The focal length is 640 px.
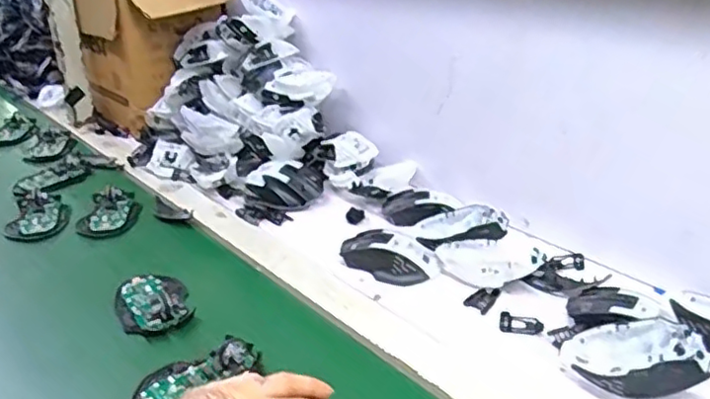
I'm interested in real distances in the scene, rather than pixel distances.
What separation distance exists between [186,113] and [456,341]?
592mm

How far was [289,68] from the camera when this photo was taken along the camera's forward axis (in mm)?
991

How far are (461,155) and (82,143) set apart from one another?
659mm

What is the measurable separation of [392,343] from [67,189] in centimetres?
59.1

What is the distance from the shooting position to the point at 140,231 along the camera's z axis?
83.4 centimetres

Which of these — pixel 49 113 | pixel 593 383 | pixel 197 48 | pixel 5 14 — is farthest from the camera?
pixel 5 14

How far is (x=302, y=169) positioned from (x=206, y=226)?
15.8cm

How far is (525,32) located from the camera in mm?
732

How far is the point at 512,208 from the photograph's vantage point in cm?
82.1

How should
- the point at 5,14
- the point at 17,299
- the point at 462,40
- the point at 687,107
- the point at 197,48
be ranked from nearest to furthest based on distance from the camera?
the point at 687,107
the point at 17,299
the point at 462,40
the point at 197,48
the point at 5,14

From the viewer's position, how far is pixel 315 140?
38.21 inches

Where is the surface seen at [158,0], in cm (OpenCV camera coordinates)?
(-31.8, -32.2, 102.1)

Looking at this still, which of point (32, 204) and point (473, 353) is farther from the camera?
point (32, 204)

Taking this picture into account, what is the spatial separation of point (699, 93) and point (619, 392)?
0.30 meters

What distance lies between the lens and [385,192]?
2.820 ft

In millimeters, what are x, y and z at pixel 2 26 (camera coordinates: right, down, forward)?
(-929, -457, 1657)

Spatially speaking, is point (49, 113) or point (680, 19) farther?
point (49, 113)

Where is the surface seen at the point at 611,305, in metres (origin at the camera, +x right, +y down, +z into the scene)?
(0.246, 0.102, 0.616)

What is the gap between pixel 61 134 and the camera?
112.2 centimetres

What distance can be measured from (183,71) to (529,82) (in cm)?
58.7

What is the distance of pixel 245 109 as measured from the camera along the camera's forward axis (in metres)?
1.00

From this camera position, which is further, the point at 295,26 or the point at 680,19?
the point at 295,26

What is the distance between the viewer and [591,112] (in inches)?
27.98
